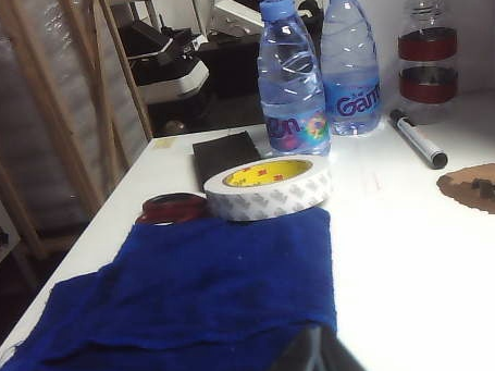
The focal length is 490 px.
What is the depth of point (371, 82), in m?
0.568
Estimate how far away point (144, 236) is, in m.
0.429
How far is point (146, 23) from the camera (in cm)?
311.6
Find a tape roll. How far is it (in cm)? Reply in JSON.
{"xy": [263, 189], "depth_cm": 40.7}
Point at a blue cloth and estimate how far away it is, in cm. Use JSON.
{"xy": [145, 347], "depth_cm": 30.8}
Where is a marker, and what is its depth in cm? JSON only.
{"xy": [437, 158], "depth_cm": 48.3}
